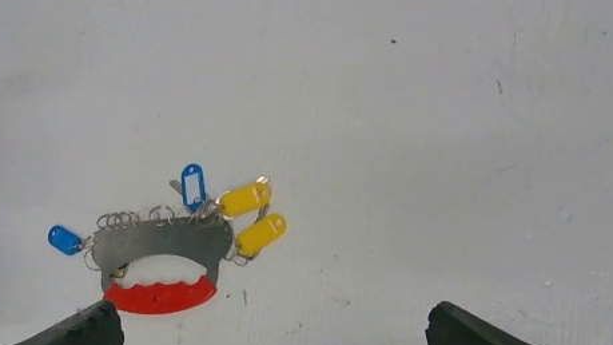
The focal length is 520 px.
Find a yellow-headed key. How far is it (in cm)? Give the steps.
Location: (255, 238)
Opposite edges: (237, 252), (284, 216)
Span in pixels = sqrt((284 - 237)**2 + (252 - 216)**2) = 59 px
Physical span ~ 5.1 cm
Depth = focal length * physical span / span in pixels = 520 * 5.1 / 59 = 44.9 cm
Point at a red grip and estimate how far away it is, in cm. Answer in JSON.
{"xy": [158, 298], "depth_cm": 47.6}
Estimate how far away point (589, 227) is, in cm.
35.5
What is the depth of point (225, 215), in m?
0.467
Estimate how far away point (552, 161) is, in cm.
37.3
